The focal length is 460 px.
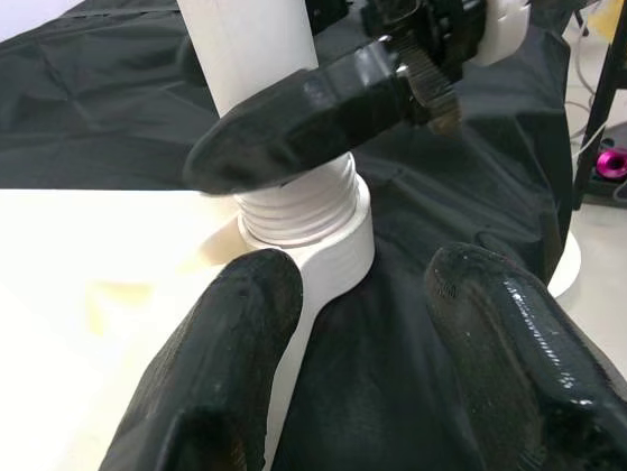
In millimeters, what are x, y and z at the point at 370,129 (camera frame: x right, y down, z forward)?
(17, -31, 131)

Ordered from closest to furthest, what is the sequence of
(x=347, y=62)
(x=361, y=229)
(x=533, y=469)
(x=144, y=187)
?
1. (x=533, y=469)
2. (x=347, y=62)
3. (x=361, y=229)
4. (x=144, y=187)

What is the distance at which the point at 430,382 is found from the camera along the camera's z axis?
0.16 metres

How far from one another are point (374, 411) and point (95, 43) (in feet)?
1.49

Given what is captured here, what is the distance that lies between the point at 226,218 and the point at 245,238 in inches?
1.02

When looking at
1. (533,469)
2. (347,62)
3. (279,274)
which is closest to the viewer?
(533,469)

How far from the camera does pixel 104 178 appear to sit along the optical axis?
0.940 feet

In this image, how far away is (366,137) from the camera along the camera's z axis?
5.22 inches

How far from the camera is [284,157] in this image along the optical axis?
13.1 centimetres

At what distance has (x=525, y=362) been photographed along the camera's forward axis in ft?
0.20

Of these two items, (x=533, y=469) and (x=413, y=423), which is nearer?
(x=533, y=469)

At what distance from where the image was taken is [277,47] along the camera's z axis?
142 mm

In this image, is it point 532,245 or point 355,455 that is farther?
point 532,245

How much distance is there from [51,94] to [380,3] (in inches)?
14.07

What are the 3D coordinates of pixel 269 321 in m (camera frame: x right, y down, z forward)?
(-0.007, 0.014, 0.076)

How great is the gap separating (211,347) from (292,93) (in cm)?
8.4

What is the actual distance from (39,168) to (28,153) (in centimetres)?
3.0

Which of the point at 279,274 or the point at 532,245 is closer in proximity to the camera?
the point at 279,274

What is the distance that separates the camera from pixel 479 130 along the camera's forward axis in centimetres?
24.7

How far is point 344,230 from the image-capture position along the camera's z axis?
0.574 feet

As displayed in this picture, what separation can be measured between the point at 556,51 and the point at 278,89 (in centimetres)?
25.2

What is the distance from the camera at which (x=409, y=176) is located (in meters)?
0.24

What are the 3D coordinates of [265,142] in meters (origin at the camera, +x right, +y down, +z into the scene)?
(-0.014, -0.026, 0.130)
